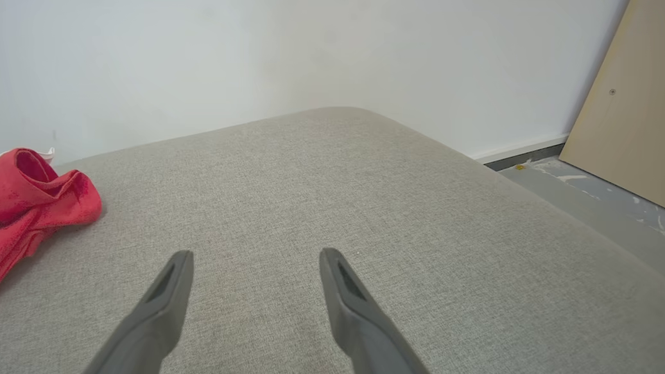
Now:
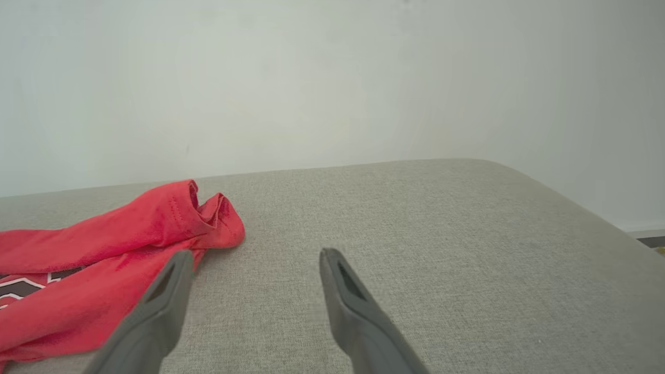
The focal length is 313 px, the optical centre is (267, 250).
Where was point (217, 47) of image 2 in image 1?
[59, 18]
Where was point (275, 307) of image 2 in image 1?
[119, 273]
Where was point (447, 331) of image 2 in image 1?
[280, 261]
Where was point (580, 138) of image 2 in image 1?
[437, 77]
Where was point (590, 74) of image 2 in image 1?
[436, 14]
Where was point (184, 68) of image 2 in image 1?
[27, 45]
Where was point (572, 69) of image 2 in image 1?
[419, 11]
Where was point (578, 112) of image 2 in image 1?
[431, 53]
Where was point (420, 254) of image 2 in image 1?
[267, 198]
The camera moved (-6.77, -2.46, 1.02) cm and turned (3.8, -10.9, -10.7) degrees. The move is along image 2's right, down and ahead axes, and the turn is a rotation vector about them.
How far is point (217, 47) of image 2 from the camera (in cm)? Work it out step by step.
Same point in image 1: (59, 18)
Lens distortion: too large to triangulate
Depth: about 49.5 cm
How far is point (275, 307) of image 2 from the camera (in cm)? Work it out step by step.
Same point in image 1: (119, 273)
Lens distortion: small
Without the rotation = (119, 273) rotated by (-3.8, 10.9, 10.7) degrees = (182, 271)
Disparity in x = 182 - 275 = -93 px
Pixels from centre = 182 - 267 = -85 px
Depth = (focal length * move right - pixels from centre * move ahead) / disparity = (313 * (-6.77) - (-85) * 1.02) / (-93) = (-2119.01 - (-86.7)) / (-93) = -2032.31 / (-93) = 21.9 cm
